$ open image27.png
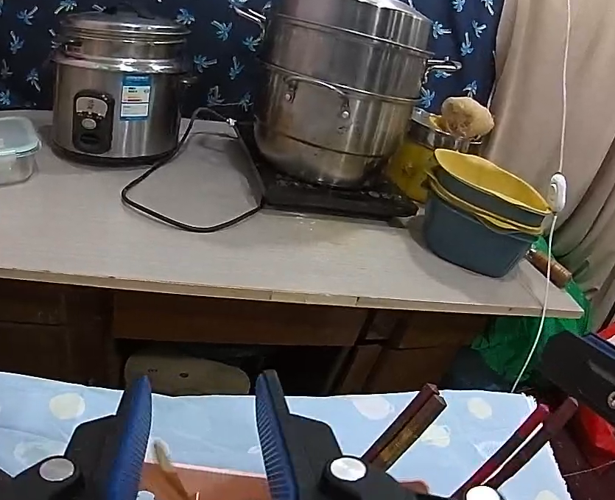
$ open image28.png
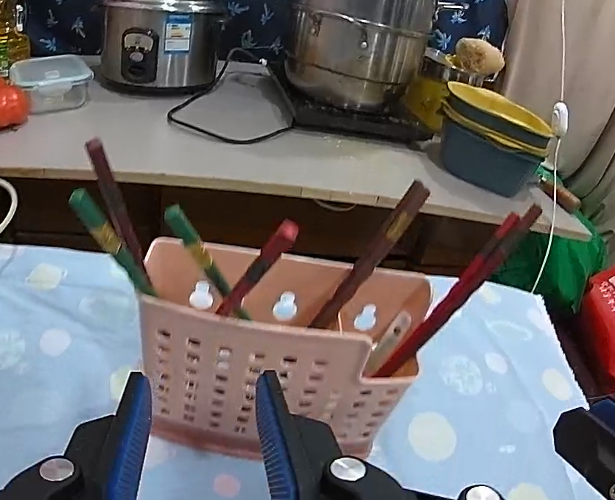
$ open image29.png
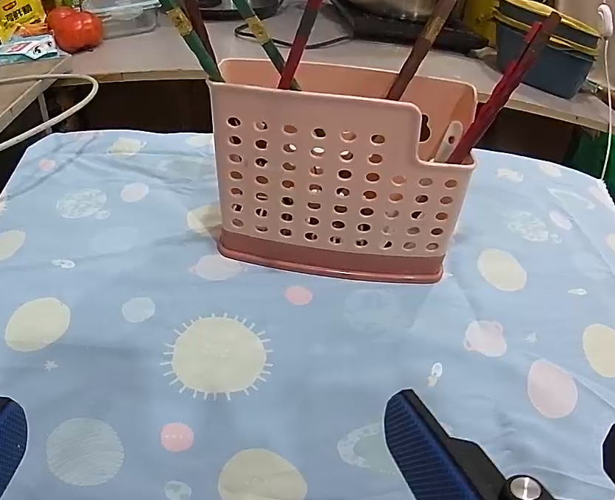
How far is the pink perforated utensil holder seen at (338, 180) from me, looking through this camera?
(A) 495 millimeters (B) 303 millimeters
B
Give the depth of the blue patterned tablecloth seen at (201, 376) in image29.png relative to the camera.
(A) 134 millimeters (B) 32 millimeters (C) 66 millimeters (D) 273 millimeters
D
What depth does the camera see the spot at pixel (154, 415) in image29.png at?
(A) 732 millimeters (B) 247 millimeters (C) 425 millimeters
B
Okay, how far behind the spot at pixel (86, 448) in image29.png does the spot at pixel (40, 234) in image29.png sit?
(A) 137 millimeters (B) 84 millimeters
A
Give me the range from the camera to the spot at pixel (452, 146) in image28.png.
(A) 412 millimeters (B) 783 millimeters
B
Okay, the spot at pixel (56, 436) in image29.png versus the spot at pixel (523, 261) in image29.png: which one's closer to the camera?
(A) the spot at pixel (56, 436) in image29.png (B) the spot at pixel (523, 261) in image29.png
A
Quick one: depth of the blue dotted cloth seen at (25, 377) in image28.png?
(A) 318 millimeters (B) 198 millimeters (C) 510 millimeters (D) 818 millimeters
A
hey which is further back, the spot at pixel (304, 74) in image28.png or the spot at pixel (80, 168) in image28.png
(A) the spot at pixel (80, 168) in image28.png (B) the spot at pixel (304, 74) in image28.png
B
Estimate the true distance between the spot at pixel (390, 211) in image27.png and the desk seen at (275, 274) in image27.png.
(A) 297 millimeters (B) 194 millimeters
A
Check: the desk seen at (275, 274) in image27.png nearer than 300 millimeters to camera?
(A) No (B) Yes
A
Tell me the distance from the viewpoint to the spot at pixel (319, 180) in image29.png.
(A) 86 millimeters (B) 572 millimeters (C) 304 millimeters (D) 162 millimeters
C
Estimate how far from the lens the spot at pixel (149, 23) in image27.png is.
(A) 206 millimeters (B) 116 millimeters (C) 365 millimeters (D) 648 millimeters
D
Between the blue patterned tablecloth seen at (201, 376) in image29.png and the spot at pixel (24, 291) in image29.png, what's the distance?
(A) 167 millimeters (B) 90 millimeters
A
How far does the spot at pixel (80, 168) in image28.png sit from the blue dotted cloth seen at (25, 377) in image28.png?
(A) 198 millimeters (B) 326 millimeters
B
